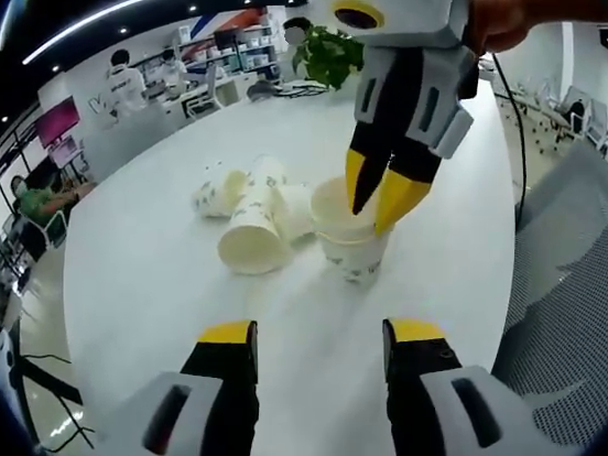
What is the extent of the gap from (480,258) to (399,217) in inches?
7.15

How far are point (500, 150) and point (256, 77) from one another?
3301 mm

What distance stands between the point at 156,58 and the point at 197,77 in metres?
1.093

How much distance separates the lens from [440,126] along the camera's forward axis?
0.100 metres

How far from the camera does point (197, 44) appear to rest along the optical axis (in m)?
3.516

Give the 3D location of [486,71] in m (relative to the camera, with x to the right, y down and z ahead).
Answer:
(2.299, -1.958, 1.746)

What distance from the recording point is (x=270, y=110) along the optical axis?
785 mm

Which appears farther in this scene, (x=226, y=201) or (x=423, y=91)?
(x=226, y=201)

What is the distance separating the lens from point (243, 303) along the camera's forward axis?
0.250 m

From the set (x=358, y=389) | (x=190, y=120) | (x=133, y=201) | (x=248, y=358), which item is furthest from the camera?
(x=190, y=120)

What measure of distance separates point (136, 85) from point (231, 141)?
187.3 centimetres

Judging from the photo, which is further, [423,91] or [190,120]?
[190,120]

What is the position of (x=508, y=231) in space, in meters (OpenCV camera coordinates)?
(0.291, 0.012, 0.238)

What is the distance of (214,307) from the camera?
0.821 feet

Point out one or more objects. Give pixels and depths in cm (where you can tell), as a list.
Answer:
- large white table (158, 280): 29.1 cm
- mesh chair (576, 302)
- potted plant (328, 56): 61.3 cm

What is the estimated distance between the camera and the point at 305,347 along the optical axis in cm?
20.5

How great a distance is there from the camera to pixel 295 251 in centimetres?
29.2

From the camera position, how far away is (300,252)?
0.289 metres
